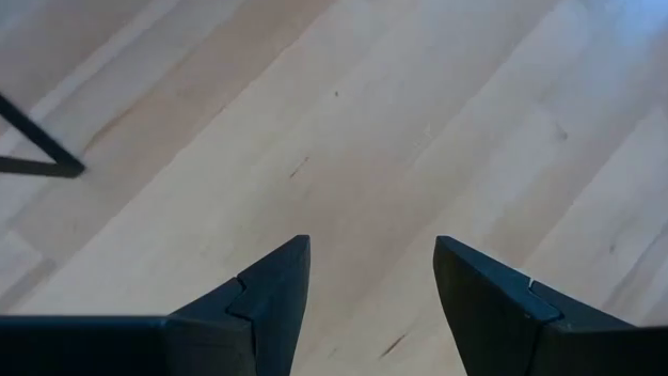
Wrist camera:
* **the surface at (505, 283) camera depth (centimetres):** 7
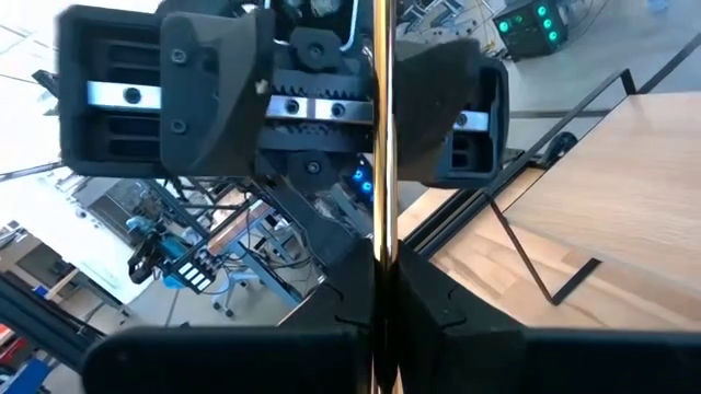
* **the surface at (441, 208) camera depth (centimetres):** 68
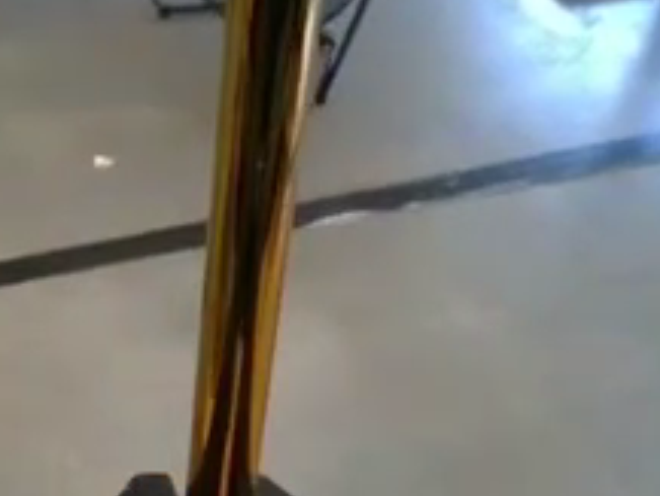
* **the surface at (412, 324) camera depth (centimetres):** 180
